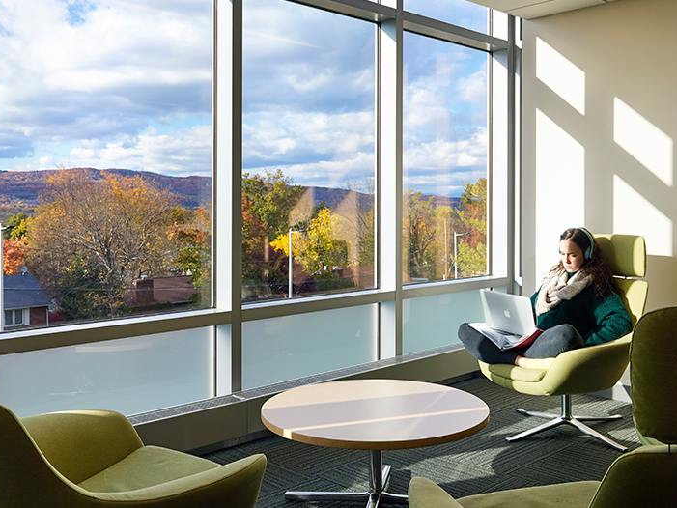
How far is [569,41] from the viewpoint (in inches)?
188

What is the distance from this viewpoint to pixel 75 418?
2265 mm

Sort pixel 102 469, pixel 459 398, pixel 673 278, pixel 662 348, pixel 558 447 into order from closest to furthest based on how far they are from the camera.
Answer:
1. pixel 662 348
2. pixel 102 469
3. pixel 459 398
4. pixel 558 447
5. pixel 673 278

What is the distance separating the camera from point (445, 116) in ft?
16.3

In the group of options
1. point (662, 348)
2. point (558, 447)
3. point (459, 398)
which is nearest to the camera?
point (662, 348)

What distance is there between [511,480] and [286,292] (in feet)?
5.59

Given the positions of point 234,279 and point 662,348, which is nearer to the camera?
point 662,348

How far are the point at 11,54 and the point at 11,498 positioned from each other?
2113 millimetres

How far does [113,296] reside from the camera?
3257 millimetres

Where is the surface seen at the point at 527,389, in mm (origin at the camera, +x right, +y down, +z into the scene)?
(1058, 759, 3590)

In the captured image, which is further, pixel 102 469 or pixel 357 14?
pixel 357 14

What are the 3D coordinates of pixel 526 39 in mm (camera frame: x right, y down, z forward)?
(1473, -1682, 5023)

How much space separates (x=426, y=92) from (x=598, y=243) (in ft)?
5.49

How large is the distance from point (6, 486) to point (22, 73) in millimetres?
2047

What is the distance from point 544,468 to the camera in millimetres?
3216

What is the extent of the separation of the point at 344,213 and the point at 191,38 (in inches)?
59.4

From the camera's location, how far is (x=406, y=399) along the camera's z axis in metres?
2.79

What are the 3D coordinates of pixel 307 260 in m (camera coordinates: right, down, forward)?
(-0.20, 0.04, 4.13)

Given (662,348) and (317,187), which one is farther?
(317,187)

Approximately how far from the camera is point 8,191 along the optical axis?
114 inches

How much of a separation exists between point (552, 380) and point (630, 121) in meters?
2.09

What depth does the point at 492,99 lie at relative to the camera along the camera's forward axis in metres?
5.35

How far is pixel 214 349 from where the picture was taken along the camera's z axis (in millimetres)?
3676
